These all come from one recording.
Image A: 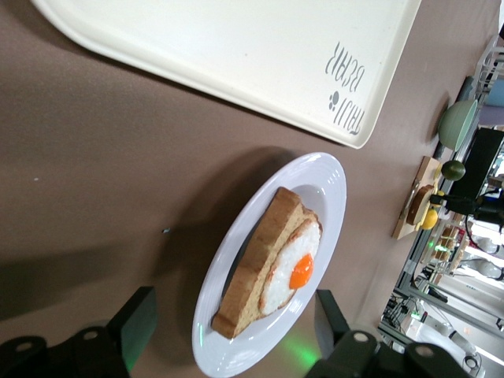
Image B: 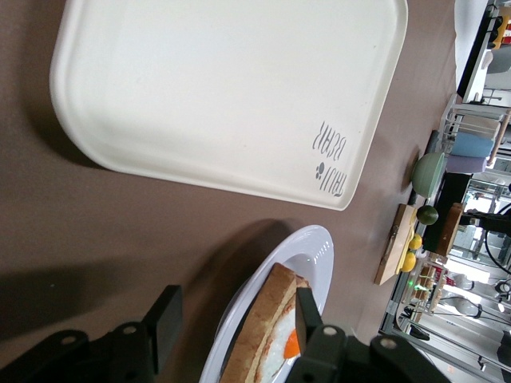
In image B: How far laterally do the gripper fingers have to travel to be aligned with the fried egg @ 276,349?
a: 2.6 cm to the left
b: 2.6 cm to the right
b
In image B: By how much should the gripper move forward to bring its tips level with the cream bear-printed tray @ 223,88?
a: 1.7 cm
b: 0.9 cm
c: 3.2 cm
c
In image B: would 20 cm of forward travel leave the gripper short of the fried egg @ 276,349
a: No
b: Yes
a
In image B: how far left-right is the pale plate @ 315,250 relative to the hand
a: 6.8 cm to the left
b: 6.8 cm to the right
b
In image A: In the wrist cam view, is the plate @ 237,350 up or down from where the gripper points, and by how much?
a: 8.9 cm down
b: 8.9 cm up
a
